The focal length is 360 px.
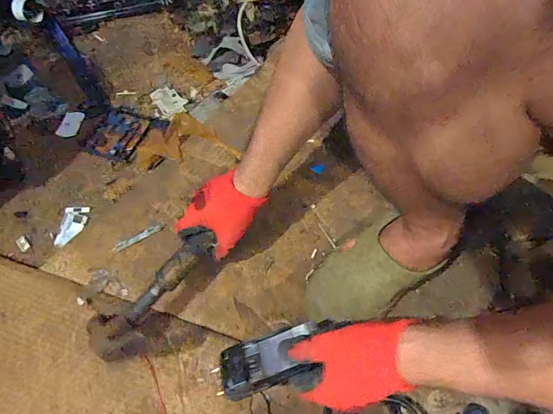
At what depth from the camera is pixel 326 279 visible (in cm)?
52.4

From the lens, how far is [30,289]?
53.9 centimetres

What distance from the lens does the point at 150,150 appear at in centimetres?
63.2

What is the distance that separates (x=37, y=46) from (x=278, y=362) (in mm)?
775

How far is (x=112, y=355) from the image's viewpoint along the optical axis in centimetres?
41.9

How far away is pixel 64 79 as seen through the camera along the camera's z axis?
70.4 centimetres

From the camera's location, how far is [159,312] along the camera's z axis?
530 millimetres

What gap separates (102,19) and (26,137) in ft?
0.967

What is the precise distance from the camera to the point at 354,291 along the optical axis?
49.9cm

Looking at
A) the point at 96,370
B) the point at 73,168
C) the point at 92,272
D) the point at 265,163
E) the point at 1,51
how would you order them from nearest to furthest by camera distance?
the point at 265,163, the point at 96,370, the point at 92,272, the point at 73,168, the point at 1,51

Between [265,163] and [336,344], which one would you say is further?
[265,163]

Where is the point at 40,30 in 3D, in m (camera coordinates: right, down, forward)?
(-0.479, -0.357, 0.719)

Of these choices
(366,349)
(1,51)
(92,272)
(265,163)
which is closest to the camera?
(366,349)

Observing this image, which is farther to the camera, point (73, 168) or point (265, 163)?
point (73, 168)

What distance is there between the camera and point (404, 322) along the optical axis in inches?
13.15

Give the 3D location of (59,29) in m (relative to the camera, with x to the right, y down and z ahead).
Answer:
(-0.445, -0.363, 0.726)

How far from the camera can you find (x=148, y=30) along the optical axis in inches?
28.91

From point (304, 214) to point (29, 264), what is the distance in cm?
43.9

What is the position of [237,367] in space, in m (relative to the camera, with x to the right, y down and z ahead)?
(-0.043, 0.174, 0.397)

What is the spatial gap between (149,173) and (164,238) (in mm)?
122

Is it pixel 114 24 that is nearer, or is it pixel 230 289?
pixel 230 289

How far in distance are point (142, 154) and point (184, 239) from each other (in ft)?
0.736

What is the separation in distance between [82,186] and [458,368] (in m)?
0.607
